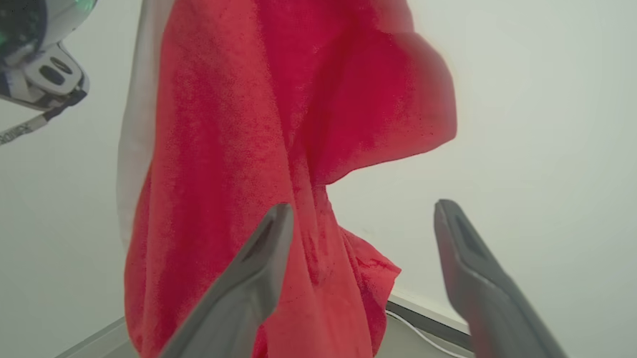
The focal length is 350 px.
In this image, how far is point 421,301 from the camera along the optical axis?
75.7cm

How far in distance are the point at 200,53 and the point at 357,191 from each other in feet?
2.125

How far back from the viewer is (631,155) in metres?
0.424

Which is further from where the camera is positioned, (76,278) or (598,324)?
(76,278)

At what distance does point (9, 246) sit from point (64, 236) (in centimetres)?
8.1

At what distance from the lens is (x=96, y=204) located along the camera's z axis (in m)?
0.733

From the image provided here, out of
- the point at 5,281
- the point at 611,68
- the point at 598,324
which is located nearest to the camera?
the point at 611,68

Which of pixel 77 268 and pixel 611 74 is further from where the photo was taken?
pixel 77 268

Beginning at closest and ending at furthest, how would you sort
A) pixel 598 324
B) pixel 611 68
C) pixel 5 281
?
pixel 611 68
pixel 598 324
pixel 5 281

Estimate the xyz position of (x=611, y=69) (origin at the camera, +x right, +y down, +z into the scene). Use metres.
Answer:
(0.379, -0.143, 0.411)

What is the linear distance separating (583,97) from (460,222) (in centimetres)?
49.2

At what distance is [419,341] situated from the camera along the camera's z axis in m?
0.784

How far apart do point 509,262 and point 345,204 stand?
14.21 inches

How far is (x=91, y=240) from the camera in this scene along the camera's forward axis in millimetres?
741

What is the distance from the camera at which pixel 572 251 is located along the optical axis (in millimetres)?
512

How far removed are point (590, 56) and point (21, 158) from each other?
882 millimetres

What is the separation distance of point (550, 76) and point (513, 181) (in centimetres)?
16.9

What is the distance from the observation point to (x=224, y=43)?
13.6cm

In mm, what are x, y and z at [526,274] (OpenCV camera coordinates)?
(361, 166, 574)

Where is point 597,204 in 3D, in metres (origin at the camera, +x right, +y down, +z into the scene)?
(0.408, 0.038, 0.469)

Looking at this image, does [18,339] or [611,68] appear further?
[18,339]

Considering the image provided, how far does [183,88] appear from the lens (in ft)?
0.462

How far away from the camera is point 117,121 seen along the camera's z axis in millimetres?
728
